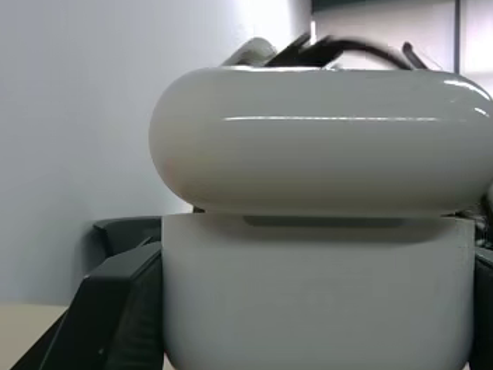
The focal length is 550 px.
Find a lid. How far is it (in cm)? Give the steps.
Position in the image: (325, 142)
Opposite edges: (326, 214), (328, 70)
Size in the image = sqrt((328 - 326)**2 + (214 - 70)**2) = 144 px
Physical size ~ 2.1 cm
Distance = focal length * physical size / size in the image = 550 * 2.1 / 144 = 8.0 cm
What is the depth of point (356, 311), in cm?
8.5
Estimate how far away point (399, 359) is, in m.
0.084
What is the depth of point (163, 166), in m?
0.081
